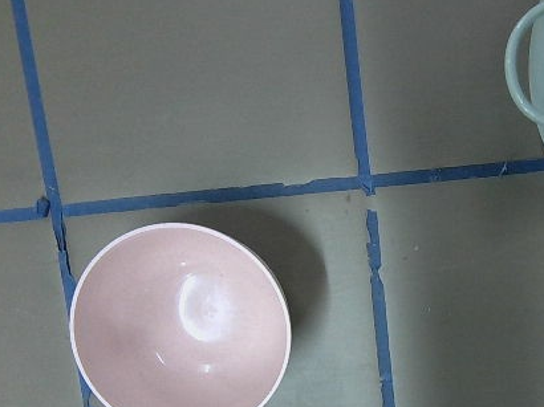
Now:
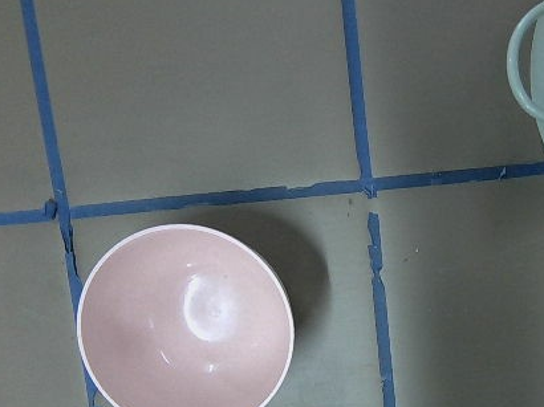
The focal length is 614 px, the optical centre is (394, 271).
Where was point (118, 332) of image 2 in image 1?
[113, 332]
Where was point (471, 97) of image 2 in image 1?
[470, 93]
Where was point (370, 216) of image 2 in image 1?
[369, 214]
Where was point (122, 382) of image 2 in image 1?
[117, 383]
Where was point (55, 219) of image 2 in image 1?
[47, 217]
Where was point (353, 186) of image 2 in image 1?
[351, 183]
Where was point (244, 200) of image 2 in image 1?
[240, 198]
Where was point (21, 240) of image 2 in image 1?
[14, 239]
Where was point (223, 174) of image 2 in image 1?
[218, 171]
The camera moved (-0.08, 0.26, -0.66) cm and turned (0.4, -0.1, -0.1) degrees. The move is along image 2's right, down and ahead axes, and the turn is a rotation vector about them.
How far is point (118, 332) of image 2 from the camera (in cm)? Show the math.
Same point in image 1: (113, 332)
Lens distortion: small
Without the rotation = (113, 332) rotated by (-0.4, 0.1, 0.1) degrees = (114, 336)
Parallax in x = 114 - 118 = -4 px, too small to triangulate
Depth ≈ 45.8 cm
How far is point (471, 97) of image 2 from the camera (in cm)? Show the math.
Same point in image 1: (470, 93)
Lens distortion: small
Without the rotation = (470, 93) rotated by (-0.4, 0.1, 0.1) degrees = (471, 98)
Parallax in y = 98 - 97 = 1 px, too small to triangulate
Depth ≈ 46.1 cm
